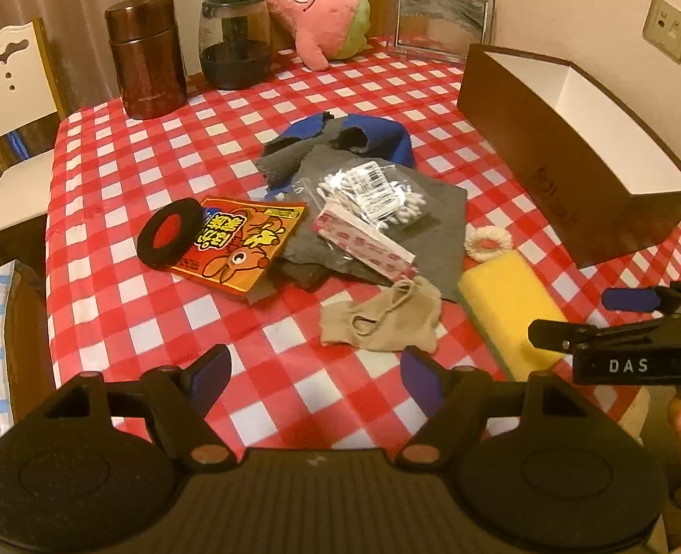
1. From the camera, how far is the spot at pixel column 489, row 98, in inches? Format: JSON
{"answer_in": 17.0}
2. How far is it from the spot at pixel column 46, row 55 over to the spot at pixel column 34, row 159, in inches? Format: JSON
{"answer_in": 15.9}
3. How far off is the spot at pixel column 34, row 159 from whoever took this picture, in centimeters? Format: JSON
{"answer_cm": 91.2}
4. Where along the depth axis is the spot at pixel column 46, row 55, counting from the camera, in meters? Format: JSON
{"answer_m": 0.693}
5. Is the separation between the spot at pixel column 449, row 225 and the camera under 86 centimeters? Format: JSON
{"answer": true}
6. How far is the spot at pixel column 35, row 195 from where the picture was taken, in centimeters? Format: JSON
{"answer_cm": 80.2}
